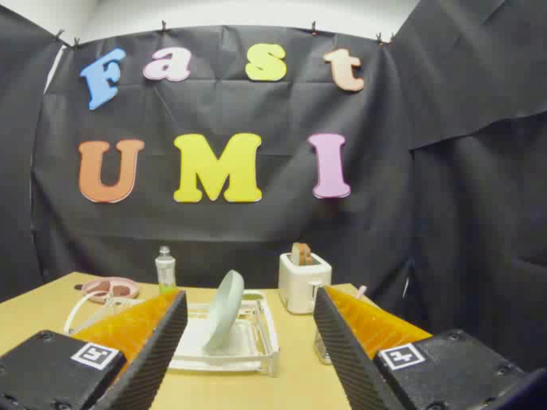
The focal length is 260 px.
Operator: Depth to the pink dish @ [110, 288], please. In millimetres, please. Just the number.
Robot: 727
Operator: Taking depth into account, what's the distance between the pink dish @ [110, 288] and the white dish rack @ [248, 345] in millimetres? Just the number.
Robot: 555
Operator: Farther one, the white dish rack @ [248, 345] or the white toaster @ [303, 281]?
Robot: white toaster
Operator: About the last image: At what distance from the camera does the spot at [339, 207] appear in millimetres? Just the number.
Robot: 1047
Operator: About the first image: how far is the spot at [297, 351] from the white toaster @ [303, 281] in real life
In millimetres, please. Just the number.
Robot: 233
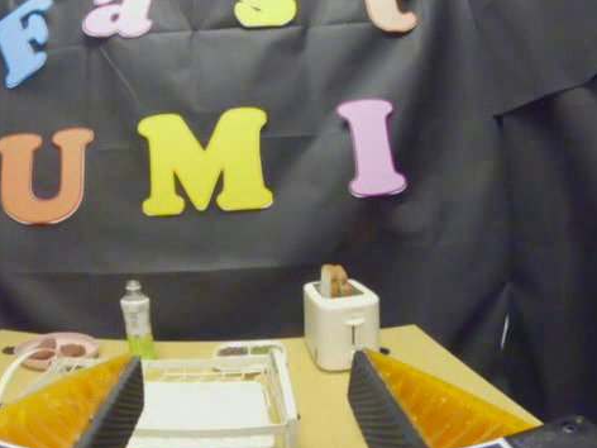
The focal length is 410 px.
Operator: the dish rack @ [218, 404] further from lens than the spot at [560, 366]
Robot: No
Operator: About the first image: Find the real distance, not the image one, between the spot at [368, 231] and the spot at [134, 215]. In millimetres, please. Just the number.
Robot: 979
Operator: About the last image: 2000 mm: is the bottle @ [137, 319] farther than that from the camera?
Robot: No
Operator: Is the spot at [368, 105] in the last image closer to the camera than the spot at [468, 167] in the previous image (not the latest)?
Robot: No
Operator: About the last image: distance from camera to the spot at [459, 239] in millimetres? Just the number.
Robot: 1087
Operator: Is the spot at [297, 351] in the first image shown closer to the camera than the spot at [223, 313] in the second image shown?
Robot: Yes
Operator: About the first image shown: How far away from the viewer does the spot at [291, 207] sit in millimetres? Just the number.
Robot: 1015
